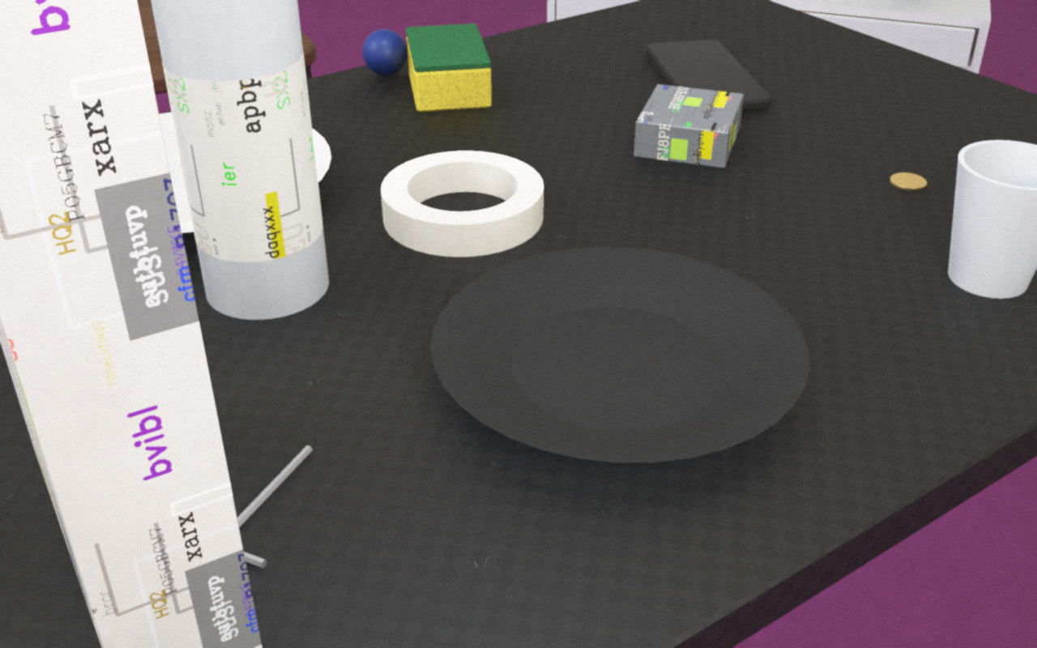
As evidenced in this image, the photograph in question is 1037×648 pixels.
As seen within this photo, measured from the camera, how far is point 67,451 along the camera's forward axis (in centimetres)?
35.9

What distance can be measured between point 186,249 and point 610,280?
0.929 feet

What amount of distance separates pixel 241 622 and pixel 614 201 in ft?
1.474

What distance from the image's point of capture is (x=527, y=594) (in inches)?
19.15

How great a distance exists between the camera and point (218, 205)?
626 mm

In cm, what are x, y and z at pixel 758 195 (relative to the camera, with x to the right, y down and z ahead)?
(17.3, -9.2, 80.1)

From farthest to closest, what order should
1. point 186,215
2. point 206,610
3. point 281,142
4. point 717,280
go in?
point 186,215 > point 717,280 > point 281,142 > point 206,610

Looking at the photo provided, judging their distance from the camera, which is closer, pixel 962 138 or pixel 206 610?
pixel 206 610

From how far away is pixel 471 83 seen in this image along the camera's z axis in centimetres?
91.9

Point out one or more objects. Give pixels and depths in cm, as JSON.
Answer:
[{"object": "coin", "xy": [908, 181], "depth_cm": 81.4}, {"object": "hex key", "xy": [266, 496], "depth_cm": 53.5}]

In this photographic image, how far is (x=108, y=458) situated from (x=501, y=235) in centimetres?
39.4

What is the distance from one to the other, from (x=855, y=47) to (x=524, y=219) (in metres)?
0.488

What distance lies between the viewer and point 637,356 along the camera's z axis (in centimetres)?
62.8

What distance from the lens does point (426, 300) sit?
685 mm

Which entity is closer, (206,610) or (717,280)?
(206,610)

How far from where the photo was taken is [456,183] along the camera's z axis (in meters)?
0.802

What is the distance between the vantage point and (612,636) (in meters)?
0.467

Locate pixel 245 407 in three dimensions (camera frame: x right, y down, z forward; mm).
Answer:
(-146, 45, 596)
